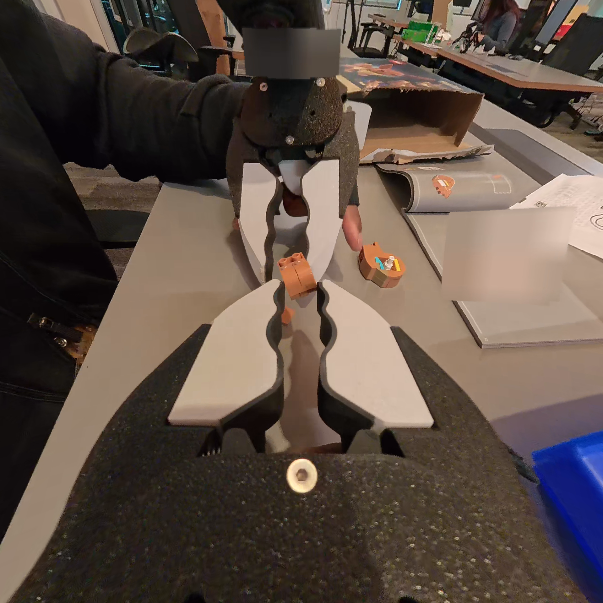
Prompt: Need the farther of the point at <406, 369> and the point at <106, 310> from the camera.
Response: point at <106, 310>

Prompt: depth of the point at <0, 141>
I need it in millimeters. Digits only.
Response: 175

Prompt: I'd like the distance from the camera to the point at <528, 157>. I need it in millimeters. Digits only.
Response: 467

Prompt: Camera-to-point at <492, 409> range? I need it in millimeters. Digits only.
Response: 176

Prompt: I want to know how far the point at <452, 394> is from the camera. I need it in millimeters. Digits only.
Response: 71

